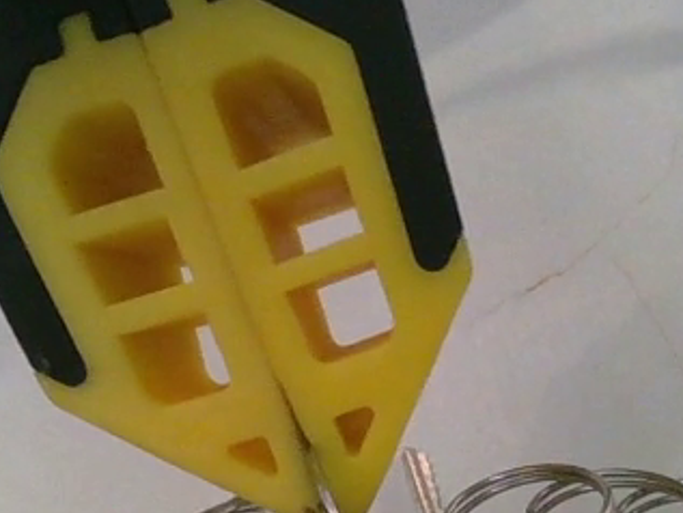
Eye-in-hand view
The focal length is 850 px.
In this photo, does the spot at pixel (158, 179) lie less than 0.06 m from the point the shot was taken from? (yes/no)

No

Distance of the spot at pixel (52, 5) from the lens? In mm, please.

Maybe 87 mm.

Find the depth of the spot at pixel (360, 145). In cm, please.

I'd say 8.9 cm.

